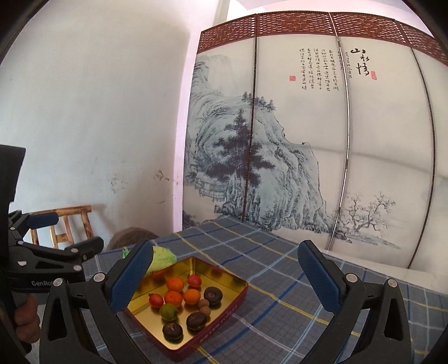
- Identify the one closer to the camera: the green fruit located at (168,311) or the green tissue pack located at (164,259).
= green fruit
- The point at (99,263) and the point at (203,85): which is further from the camera?
= point at (203,85)
- whats closer to the camera the point at (179,205) or the point at (294,189)
= point at (294,189)
- Where along the depth axis is the point at (160,323), counting from the camera, in cm?
= 24.1
- Could you estimate how far the point at (204,196) is from the camera, in cm?
= 109.6
